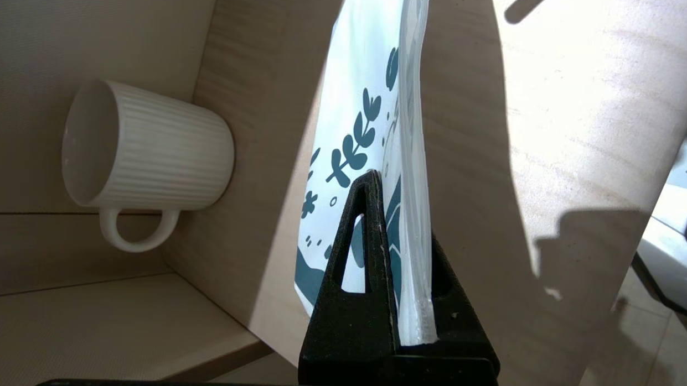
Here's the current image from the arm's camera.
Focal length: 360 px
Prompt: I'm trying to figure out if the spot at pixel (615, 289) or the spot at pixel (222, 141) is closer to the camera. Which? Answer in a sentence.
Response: In this photo, of the spot at pixel (615, 289) and the spot at pixel (222, 141), the one closer to the camera is the spot at pixel (615, 289).

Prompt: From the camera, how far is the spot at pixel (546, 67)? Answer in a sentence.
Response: From where the picture was taken, the spot at pixel (546, 67) is about 18.3 cm away.

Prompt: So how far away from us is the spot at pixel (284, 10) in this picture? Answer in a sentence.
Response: The distance between the lens and the spot at pixel (284, 10) is 28.8 cm.

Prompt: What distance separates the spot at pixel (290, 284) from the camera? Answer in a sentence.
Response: The camera is separated from the spot at pixel (290, 284) by 26.9 cm.

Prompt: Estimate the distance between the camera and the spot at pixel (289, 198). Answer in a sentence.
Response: The distance between the lens and the spot at pixel (289, 198) is 27.3 cm.

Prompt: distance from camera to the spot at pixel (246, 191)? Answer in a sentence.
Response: The spot at pixel (246, 191) has a depth from the camera of 30.0 cm.

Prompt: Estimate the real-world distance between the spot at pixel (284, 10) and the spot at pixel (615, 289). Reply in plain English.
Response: Straight-line distance, the spot at pixel (284, 10) to the spot at pixel (615, 289): 28.9 cm.

